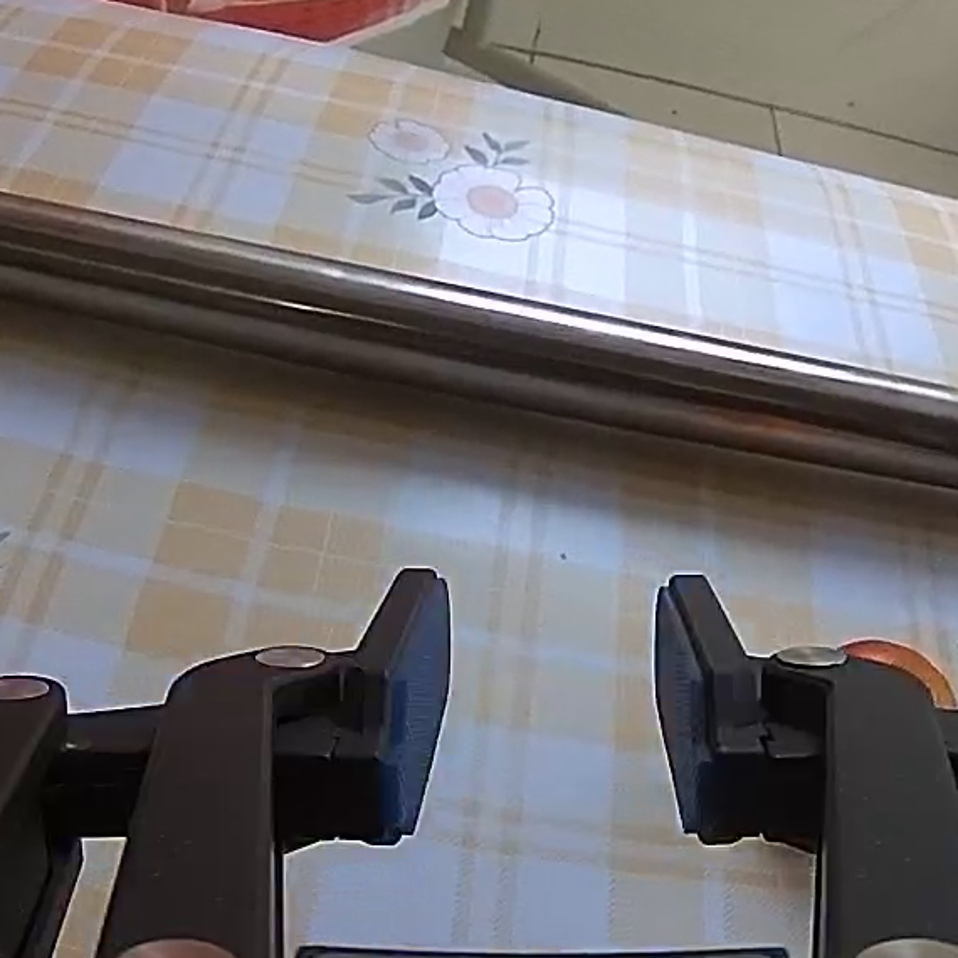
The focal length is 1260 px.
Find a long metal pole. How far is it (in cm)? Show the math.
Location: (236, 294)
Opposite edges: (524, 409), (545, 305)
Size in pixels = √((545 − 524)² + (409 − 305)²) = 106 px
Actual size ≈ 2.7 cm
Distance = focal length × actual size / size in pixels = 1260 × 2.7 / 106 = 32.1 cm
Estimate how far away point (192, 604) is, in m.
0.26
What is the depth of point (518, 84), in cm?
134.2
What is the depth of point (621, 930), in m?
0.22
